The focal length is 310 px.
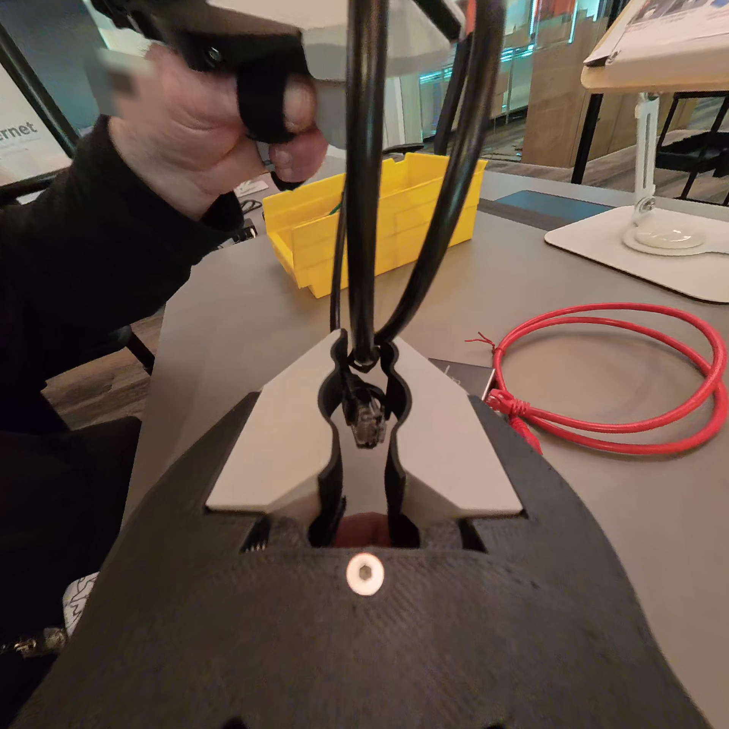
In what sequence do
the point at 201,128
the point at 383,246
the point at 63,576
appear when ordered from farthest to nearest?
1. the point at 383,246
2. the point at 63,576
3. the point at 201,128

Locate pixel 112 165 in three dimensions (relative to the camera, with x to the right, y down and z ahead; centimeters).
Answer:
(-16.1, -12.7, 19.6)

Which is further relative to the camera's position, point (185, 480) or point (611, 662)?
point (185, 480)

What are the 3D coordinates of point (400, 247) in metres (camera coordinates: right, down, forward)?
(0.052, -0.166, 0.435)

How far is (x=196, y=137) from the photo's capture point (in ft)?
0.55

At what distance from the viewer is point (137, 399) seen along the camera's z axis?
1.54 m

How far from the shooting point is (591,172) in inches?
103.27

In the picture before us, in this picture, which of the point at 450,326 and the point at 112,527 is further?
the point at 450,326

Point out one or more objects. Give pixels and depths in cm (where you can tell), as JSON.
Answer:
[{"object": "black ethernet cord", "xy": [361, 197]}, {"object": "coiled red cord", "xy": [615, 426]}, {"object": "yellow bin", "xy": [414, 236], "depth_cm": 43.2}]

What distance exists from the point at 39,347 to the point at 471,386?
39.5cm

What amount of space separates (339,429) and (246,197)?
1381 mm

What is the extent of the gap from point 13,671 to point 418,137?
19.522 ft

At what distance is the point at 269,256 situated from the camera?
59.9 centimetres

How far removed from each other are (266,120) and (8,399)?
0.35 metres

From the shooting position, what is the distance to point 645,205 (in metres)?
0.40

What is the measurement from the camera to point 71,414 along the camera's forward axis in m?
1.55

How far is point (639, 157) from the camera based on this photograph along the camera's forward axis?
1.198ft

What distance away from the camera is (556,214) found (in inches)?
19.26
